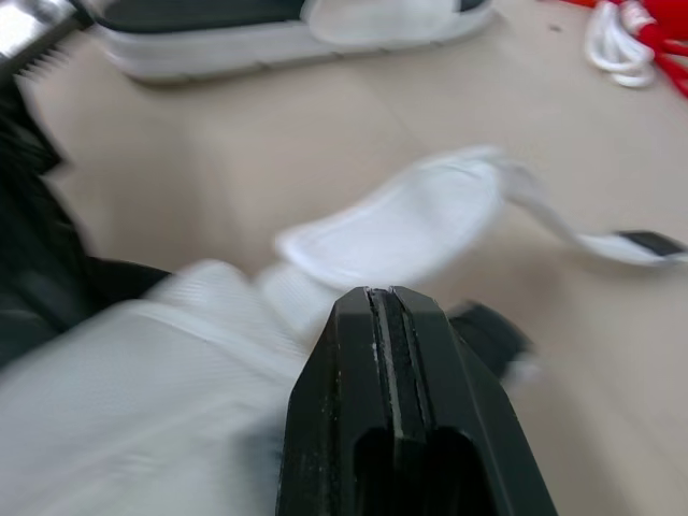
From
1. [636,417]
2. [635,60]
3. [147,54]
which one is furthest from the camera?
[635,60]

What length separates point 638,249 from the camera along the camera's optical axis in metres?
0.179

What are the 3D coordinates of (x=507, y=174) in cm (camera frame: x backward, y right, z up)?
(-14.3, 5.5, 2.9)

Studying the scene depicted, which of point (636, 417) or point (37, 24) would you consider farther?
point (636, 417)

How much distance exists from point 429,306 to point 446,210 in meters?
0.066

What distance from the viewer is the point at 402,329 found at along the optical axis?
2.79 inches

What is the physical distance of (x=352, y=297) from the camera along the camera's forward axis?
0.083m

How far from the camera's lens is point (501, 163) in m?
0.143

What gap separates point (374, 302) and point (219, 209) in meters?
0.125

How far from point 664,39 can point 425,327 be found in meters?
0.365

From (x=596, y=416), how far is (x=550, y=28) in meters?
0.299

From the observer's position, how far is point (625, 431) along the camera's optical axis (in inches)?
5.58

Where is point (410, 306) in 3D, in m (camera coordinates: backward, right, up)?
(-0.076, 0.012, -0.009)

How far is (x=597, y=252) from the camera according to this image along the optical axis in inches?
7.12

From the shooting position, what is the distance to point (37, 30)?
0.110 m

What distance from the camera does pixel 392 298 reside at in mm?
81

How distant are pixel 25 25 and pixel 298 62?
0.555 ft

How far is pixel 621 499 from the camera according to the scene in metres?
0.129

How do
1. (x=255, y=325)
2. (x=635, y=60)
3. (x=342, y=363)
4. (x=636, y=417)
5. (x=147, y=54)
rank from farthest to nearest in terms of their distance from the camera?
(x=635, y=60) → (x=147, y=54) → (x=636, y=417) → (x=255, y=325) → (x=342, y=363)

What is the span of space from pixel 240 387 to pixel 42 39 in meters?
0.106

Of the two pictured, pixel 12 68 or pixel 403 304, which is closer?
pixel 403 304

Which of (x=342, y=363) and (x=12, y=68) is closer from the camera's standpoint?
(x=342, y=363)

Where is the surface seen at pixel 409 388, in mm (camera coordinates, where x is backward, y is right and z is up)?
(-61, 9, -19)
